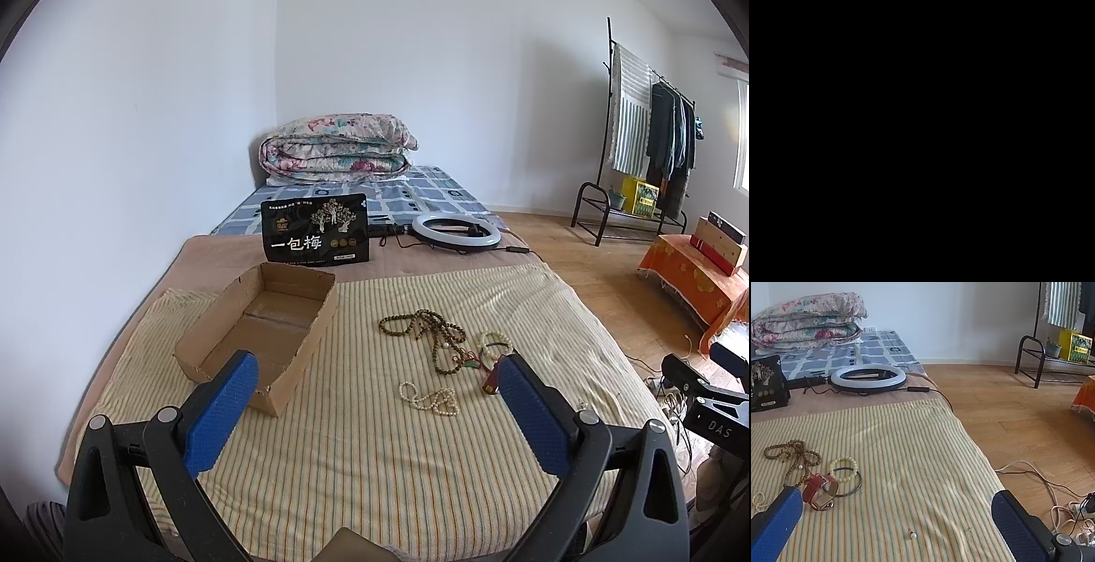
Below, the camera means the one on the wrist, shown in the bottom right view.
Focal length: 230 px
[request] Judging from the image, how far is the spot at (823, 467) from the striped cloth near (893, 554)? Tell me briefly.
[reply] approx 21.7 cm
[request] From the camera's point of view, is the spot at (832, 528) or the spot at (922, 466) farther away? Tell me briefly.
[reply] The spot at (922, 466) sits farther back.
[request] Which one is more distant from the lens: the tiny pearl near (912, 534) or the spot at (1058, 388)? Tell me briefly.
[reply] The spot at (1058, 388) is farther.
[request] How much extra depth does the spot at (828, 335) have over the striped cloth near (893, 554)? Tell me briefly.
[reply] About 93.6 cm.
[request] what's the gap in depth from the spot at (961, 541) to the spot at (907, 427)
Tell me briefly.
[reply] 23.1 cm behind.
[request] Give me the depth of the spot at (823, 467). Tell me briefly.
[reply] Close to 39.7 cm.
